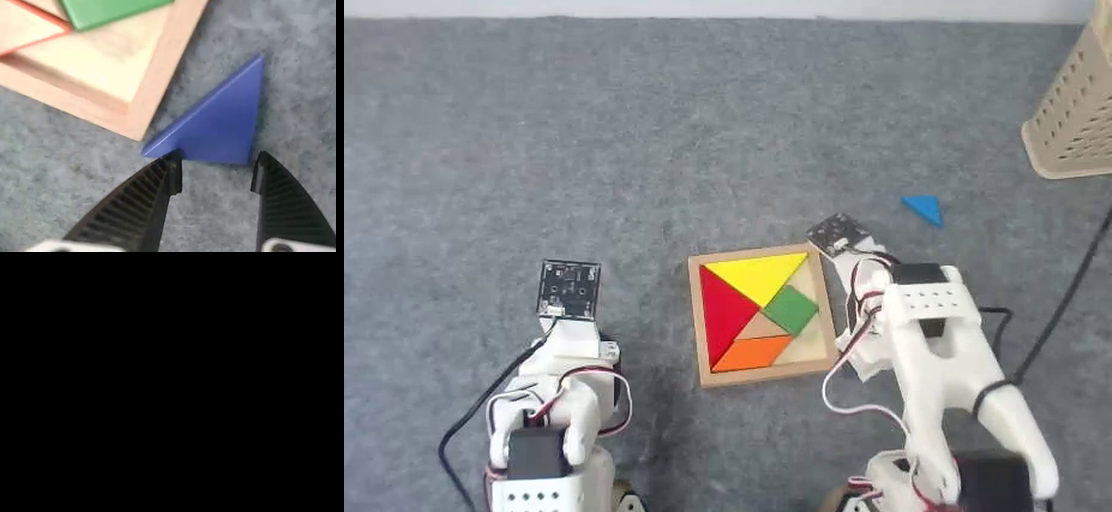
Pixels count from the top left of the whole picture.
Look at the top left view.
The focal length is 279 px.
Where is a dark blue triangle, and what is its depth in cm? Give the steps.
Position in the image: (219, 127)
Endpoints: (199, 101), (248, 161)
Span in pixels = √((248 - 199)² + (161 - 101)²) = 77 px
True span ≈ 3.3 cm
Distance = focal length × true span / span in pixels = 279 × 3.3 / 77 = 12.0 cm
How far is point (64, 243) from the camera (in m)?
0.074
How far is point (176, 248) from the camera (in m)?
0.154
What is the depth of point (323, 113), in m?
0.117
